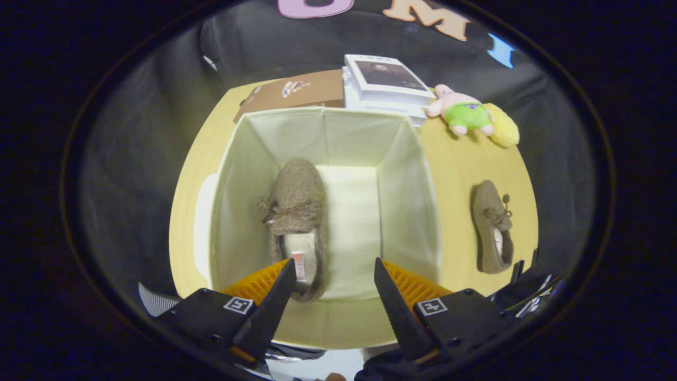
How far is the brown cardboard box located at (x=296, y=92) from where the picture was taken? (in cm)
About 32.3 cm.

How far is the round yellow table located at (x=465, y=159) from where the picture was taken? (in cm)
About 35.8 cm.

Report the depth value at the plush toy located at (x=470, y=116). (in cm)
About 30.4 cm.

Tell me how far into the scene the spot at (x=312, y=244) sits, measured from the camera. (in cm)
About 21.7 cm.

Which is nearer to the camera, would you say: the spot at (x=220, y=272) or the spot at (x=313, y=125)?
The spot at (x=220, y=272).

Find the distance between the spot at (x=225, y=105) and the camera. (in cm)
About 40.8 cm.

